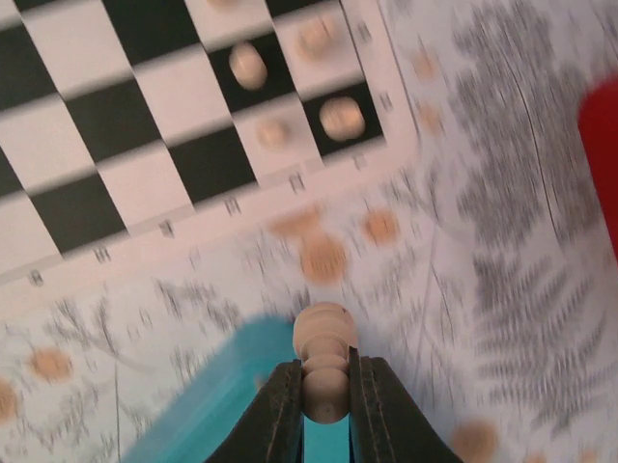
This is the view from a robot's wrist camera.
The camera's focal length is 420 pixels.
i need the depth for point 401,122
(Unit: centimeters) ~22.9cm
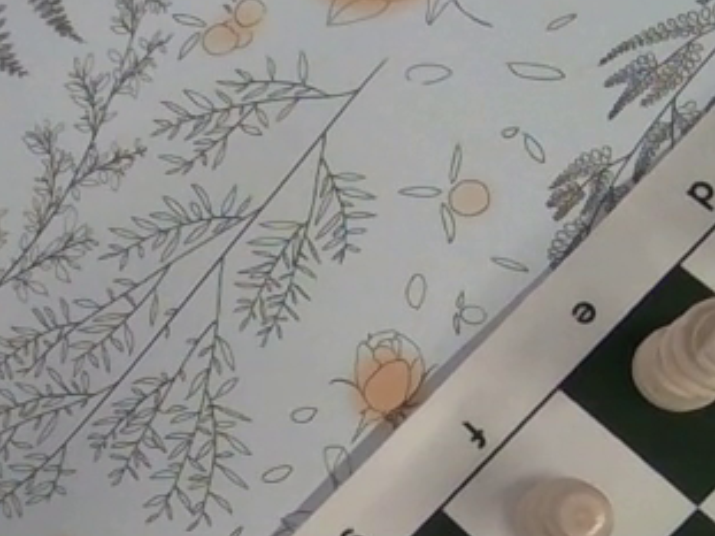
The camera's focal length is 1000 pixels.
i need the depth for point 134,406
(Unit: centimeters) ~24.3cm
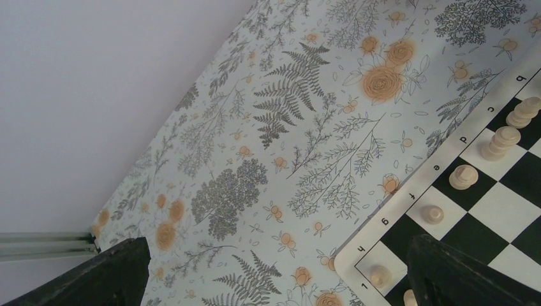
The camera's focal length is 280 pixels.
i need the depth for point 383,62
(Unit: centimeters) ~32.5cm
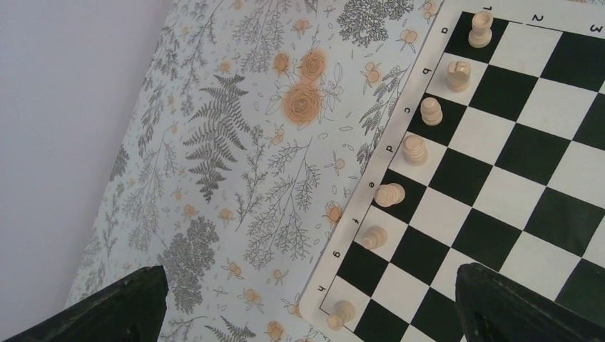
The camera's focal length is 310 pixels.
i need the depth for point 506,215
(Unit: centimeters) ~23.6cm
